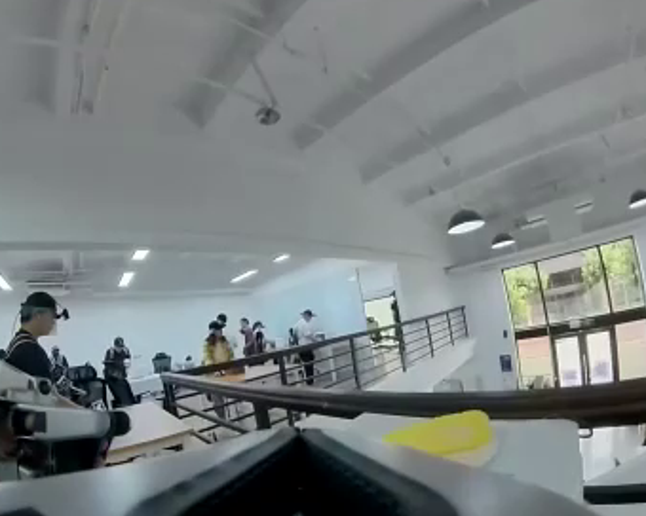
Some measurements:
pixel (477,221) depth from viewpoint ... 3.51 m.
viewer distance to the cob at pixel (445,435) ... 0.34 m.
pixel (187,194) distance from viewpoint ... 2.69 m.
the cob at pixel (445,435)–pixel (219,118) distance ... 3.31 m.
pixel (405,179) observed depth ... 5.05 m.
